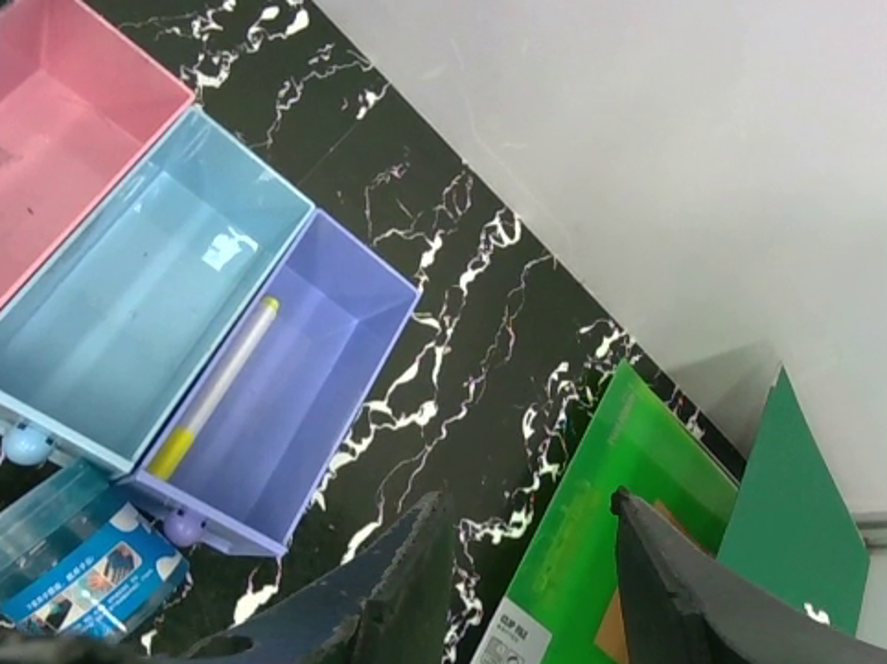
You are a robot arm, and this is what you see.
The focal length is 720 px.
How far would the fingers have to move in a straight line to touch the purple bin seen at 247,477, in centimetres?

29.9 centimetres

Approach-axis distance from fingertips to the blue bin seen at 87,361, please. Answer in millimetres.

174 millimetres

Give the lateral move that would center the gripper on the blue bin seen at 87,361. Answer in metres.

0.226 metres left

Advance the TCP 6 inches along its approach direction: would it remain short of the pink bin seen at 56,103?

Yes

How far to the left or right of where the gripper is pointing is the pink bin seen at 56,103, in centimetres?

24.9 centimetres left

